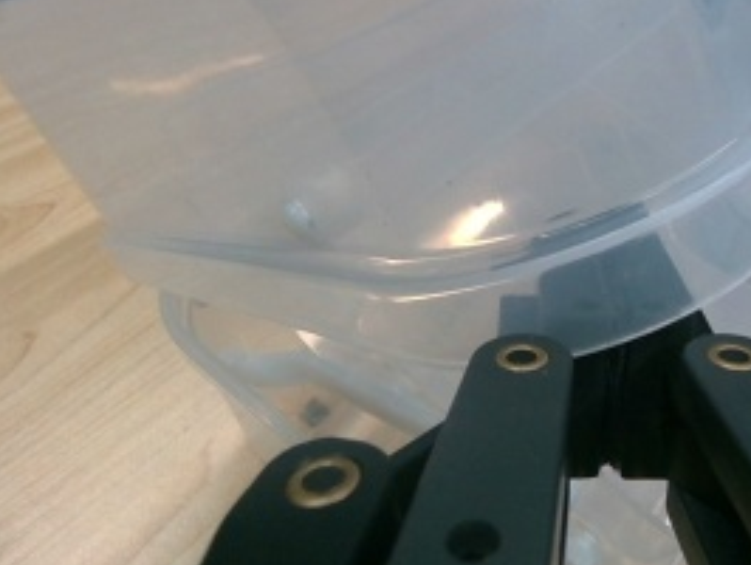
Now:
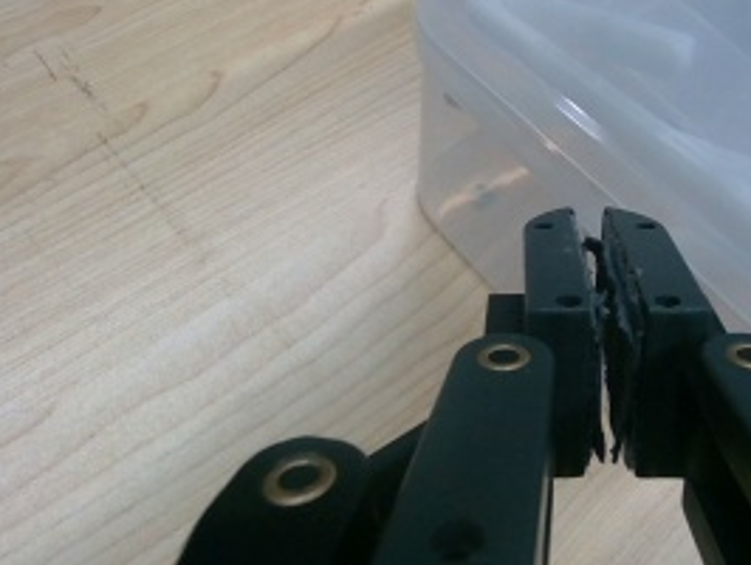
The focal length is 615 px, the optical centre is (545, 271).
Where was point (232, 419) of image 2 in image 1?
out of view
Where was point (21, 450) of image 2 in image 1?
out of view
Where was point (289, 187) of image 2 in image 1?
[105, 446]
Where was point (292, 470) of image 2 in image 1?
on the gripper
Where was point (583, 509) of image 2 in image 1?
out of view
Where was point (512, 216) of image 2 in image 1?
hidden
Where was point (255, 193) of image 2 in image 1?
[66, 461]
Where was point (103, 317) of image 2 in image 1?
out of view
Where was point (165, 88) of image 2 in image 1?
out of view
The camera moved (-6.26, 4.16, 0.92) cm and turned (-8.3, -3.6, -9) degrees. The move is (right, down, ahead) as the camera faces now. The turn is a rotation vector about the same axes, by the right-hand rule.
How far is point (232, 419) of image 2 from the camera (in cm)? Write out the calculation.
Match in image 1: out of view, so can't triangulate
Depth ~ 21.2 cm
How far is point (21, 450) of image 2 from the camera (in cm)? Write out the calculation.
Match in image 1: out of view, so can't triangulate
Depth ~ 19.4 cm
